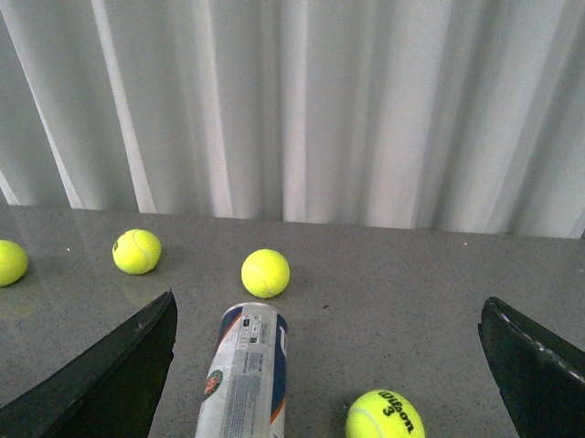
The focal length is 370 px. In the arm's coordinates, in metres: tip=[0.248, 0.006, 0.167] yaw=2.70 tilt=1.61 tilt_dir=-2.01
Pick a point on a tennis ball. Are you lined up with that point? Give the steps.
Tennis ball: at (380, 414)
Where the gripper would land if lowered vertically: below the picture
Error right in the picture ≈ 0.061 m
Error up in the picture ≈ 0.121 m
Picture right, in the arm's axes = (cos(yaw), sin(yaw)) = (cos(2.70), sin(2.70)) = (-0.904, 0.427)
Picture up, in the arm's axes = (-sin(yaw), cos(yaw)) = (-0.427, -0.904)
Move = error right × picture right + error up × picture up = 0.061 × (-0.904, 0.427) + 0.121 × (-0.427, -0.904) = (-0.107, -0.083) m
Goal = tip + move = (0.248, 0.006) + (-0.107, -0.083) = (0.141, -0.077) m
Distance to move = √((-0.107)² + (-0.083)²) = 0.135 m
Lined up (within 0.02 m)? 0.135 ≥ 0.02, so no
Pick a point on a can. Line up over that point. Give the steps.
Can: at (242, 406)
Where the gripper would land if lowered vertically: below the picture
Error right in the picture ≈ -0.057 m
Error up in the picture ≈ 0.121 m
Picture right, in the arm's axes = (cos(yaw), sin(yaw)) = (cos(2.70), sin(2.70)) = (-0.904, 0.427)
Picture up, in the arm's axes = (-sin(yaw), cos(yaw)) = (-0.427, -0.904)
Move = error right × picture right + error up × picture up = -0.057 × (-0.904, 0.427) + 0.121 × (-0.427, -0.904) = (0.000, -0.134) m
Goal = tip + move = (0.248, 0.006) + (0.000, -0.134) = (0.248, -0.128) m
Distance to move = √(0.000² + (-0.134)²) = 0.134 m
Lined up already (within 0.02 m)? 0.134 ≥ 0.02, so no
